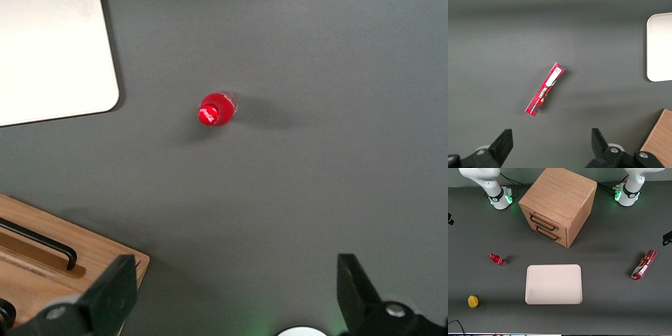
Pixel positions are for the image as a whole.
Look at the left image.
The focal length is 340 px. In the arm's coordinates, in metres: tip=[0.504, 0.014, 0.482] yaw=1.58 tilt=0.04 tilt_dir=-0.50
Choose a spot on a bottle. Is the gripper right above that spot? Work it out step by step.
Bottle: pixel (216, 110)
Where the gripper would land: (255, 128)
Gap right in the image ≈ -0.050 m
Gap up in the image ≈ 0.047 m
Image right, in the arm's axes = (cos(yaw), sin(yaw)) = (cos(1.58), sin(1.58)) = (-0.009, 1.000)
Image up, in the arm's axes = (-sin(yaw), cos(yaw)) = (-1.000, -0.009)
Move = gap right * image right + gap up * image up = -0.050 * (-0.009, 1.000) + 0.047 * (-1.000, -0.009) = (-0.047, -0.050) m
New position = tip + move = (0.504, 0.014) + (-0.047, -0.050) = (0.457, -0.036) m
Length of the move = sqrt((-0.047)^2 + (-0.050)^2) = 0.069 m
Lined up (within 0.02 m)? 0.069 >= 0.02, so no
